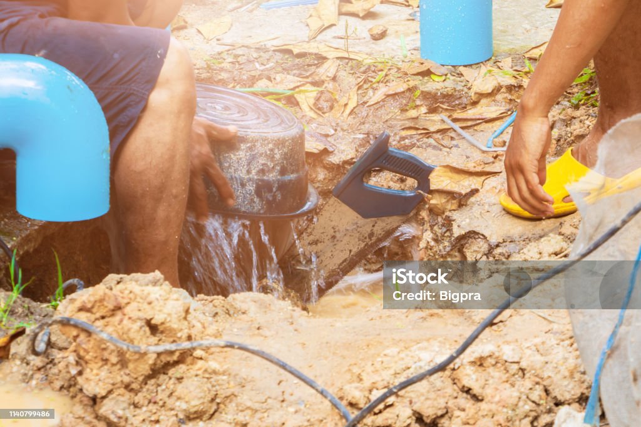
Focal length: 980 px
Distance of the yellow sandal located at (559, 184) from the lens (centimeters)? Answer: Around 149 centimeters
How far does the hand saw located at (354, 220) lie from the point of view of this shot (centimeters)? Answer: Around 179 centimeters
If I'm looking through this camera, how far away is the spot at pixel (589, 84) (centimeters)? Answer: Around 187 centimeters
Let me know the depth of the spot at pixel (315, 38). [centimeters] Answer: Around 218 centimeters
